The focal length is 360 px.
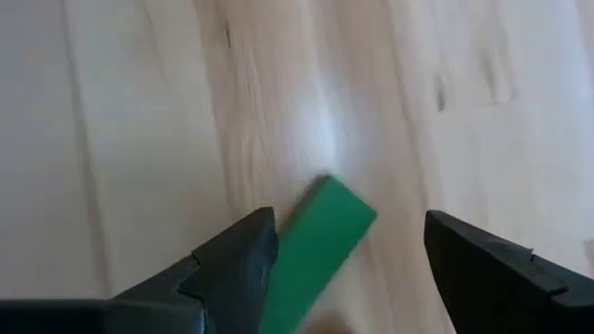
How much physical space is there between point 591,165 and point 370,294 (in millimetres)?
121

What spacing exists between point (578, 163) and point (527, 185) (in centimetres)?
3.0

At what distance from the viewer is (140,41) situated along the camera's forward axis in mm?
135

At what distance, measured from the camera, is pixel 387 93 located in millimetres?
147

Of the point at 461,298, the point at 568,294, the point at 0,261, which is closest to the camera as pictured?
the point at 568,294

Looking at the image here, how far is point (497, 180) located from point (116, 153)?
0.15 metres

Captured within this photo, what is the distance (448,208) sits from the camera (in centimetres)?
14.9

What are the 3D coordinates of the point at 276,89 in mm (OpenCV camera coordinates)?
(-8, -30, 141)

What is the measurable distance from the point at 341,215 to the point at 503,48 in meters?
0.11

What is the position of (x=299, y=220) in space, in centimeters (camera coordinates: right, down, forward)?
(0.1, 1.9, 12.9)

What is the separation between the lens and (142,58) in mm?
135

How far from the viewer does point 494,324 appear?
0.231ft

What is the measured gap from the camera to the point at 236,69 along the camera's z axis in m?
0.14

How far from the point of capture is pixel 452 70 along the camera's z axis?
15.2 cm

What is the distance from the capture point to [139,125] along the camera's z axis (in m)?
0.13

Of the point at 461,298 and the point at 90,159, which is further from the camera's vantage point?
the point at 90,159

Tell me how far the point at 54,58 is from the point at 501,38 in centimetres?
17.9

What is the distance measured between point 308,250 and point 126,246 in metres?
0.06

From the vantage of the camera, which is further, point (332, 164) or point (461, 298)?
point (332, 164)

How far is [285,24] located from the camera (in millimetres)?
143

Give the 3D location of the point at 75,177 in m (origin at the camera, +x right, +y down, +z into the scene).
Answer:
(-0.076, 0.003, 0.130)

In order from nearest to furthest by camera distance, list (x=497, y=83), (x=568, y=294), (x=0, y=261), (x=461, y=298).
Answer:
1. (x=568, y=294)
2. (x=461, y=298)
3. (x=0, y=261)
4. (x=497, y=83)

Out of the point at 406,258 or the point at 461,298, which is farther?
the point at 406,258
